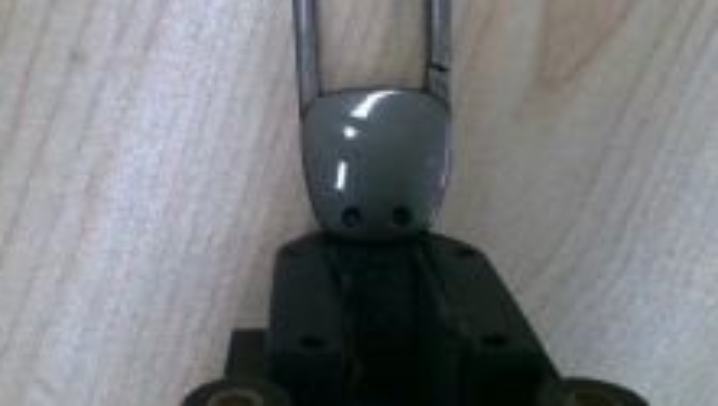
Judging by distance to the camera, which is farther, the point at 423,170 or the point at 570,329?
the point at 570,329

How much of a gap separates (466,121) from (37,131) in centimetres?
6.4

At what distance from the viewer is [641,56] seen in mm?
106

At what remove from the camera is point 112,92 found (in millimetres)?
103

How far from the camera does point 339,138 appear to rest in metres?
0.083

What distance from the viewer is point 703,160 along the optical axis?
0.358 feet

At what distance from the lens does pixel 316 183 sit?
85mm

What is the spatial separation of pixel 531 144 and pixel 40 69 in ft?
0.240

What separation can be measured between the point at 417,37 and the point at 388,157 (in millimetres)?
28

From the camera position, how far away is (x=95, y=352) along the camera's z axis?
4.29 inches

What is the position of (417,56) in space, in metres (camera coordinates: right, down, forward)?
(0.008, -0.021, 0.105)

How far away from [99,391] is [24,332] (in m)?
0.015

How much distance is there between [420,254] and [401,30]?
0.035 meters

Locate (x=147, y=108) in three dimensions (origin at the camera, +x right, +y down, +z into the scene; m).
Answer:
(-0.031, -0.014, 0.103)

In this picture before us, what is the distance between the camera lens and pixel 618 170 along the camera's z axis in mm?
109

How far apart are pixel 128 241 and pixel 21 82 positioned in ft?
0.092

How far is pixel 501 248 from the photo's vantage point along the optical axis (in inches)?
4.32

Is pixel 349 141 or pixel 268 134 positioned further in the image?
pixel 268 134

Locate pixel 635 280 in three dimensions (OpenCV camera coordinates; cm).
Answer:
(4.2, 1.2, 11.1)

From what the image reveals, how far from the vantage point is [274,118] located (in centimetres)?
10.5

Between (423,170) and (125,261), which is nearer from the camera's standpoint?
(423,170)
